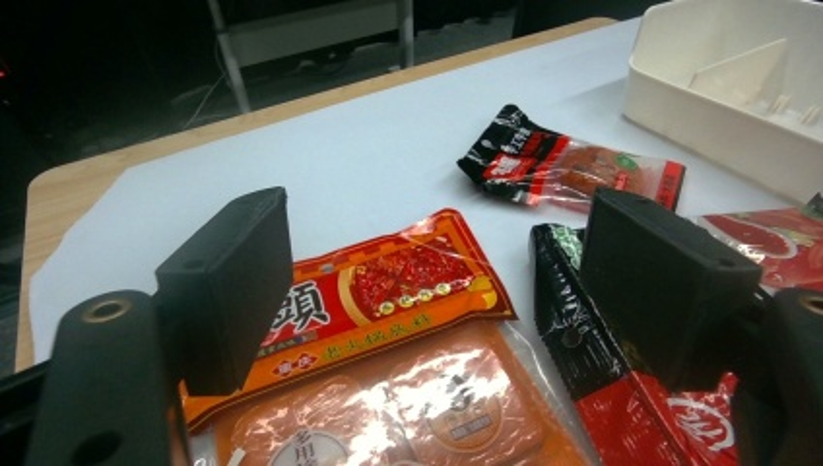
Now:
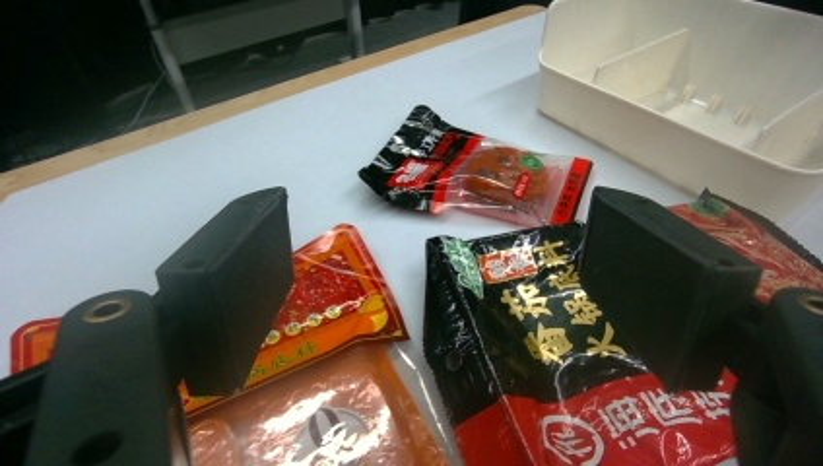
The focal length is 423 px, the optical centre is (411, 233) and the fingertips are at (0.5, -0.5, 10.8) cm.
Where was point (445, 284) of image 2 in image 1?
[557, 268]
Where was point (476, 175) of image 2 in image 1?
[574, 170]
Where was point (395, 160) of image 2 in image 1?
[487, 154]
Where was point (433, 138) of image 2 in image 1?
[522, 136]
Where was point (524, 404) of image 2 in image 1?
[651, 382]
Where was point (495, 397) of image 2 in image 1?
[622, 373]
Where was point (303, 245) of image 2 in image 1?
[406, 228]
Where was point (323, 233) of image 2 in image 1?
[426, 217]
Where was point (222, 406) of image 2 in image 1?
[349, 365]
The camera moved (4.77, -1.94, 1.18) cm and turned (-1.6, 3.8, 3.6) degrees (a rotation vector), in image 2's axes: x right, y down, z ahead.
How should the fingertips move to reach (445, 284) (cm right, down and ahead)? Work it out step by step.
Match in image 1: (557, 268)
Lens distortion: small
Without the rotation = (557, 268) rotated by (1.6, -3.8, -3.6) degrees = (528, 247)
Parallax in x = 528 - 445 = 83 px
Pixels from centre = 528 - 411 = 117 px
Depth = (focal length × move right - pixels from centre × move ahead) / parallax = (423 × 4.77 - 117 × 1.18) / 83 = (2017.71 - 138.06) / 83 = 1879.65 / 83 = 22.6 cm
Right of the camera = (x - centre x) × depth / focal length = (445 - 411) × 22.6 / 423 = 1.8 cm
Down from the camera = (y - centre y) × depth / focal length = (284 - 233) × 22.6 / 423 = 2.7 cm
Offset = (right, down, depth) - fingertips = (1.8, 2.7, 22.6) - (0.5, -0.5, 10.8) = (1.3, 3.2, 11.8) cm
Between the fingers? no
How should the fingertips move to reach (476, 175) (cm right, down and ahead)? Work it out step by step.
Match in image 1: (574, 170)
Lens distortion: small
Without the rotation = (574, 170) rotated by (1.6, -3.8, -3.6) degrees = (539, 150)
Parallax in x = 539 - 476 = 63 px
Pixels from centre = 539 - 411 = 128 px
Depth = (focal length × move right - pixels from centre × move ahead) / parallax = (423 × 4.77 - 128 × 1.18) / 63 = (2017.71 - 151.04) / 63 = 1866.67 / 63 = 29.6 cm
Right of the camera = (x - centre x) × depth / focal length = (476 - 411) × 29.6 / 423 = 4.5 cm
Down from the camera = (y - centre y) × depth / focal length = (175 - 233) × 29.6 / 423 = -4.1 cm
Offset = (right, down, depth) - fingertips = (4.5, -4.1, 29.6) - (0.5, -0.5, 10.8) = (4.0, -3.6, 18.8) cm
Between the fingers? no
